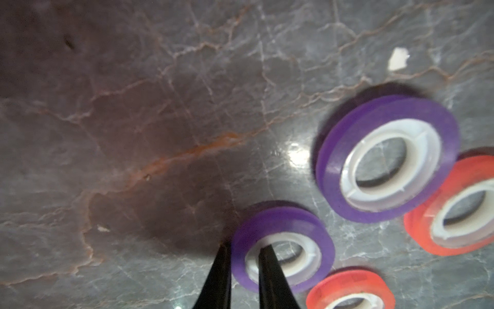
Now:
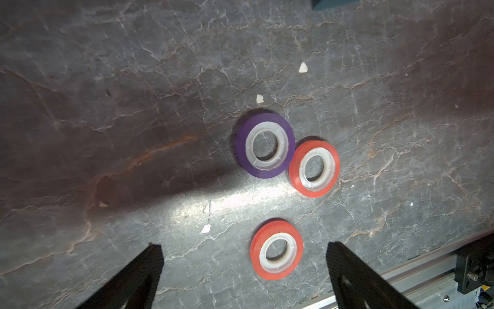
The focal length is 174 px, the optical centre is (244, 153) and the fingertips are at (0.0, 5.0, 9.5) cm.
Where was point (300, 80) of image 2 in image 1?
out of view
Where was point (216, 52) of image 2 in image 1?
out of view
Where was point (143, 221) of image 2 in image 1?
[161, 252]
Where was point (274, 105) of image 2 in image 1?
[427, 77]
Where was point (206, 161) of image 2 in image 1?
[259, 182]
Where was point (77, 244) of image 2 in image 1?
[80, 267]
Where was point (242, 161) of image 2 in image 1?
[327, 187]
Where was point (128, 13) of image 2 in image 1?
out of view
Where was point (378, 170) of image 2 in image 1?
out of view
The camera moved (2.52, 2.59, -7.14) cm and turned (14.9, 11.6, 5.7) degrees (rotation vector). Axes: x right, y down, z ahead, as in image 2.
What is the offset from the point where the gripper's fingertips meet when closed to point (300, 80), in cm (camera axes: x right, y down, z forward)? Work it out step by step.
In image 1: out of view, so can't triangulate
Estimated depth: about 15.6 cm
Right of the camera: about 5.0 cm
Down from the camera: about -6.2 cm
Offset = (right, down, depth) - fingertips = (5.0, -6.2, 15.6) - (0.0, 5.0, 9.5) = (5.0, -11.2, 6.1) cm
Between the fingers? no
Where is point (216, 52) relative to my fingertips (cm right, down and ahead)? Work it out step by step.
In image 1: out of view, so can't triangulate
Estimated depth: about 13.4 cm
Right of the camera: about -2.2 cm
Down from the camera: about -7.3 cm
Offset = (right, down, depth) - fingertips = (-2.2, -7.3, 13.4) - (0.0, 5.0, 9.5) = (-2.2, -12.3, 3.9) cm
Between the fingers? no
